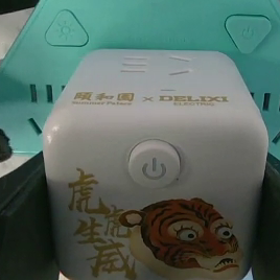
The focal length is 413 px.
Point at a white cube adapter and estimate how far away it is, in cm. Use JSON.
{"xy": [157, 144], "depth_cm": 9.9}
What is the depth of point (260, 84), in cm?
15.2
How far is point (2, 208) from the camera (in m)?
0.08
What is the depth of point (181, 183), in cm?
10.4
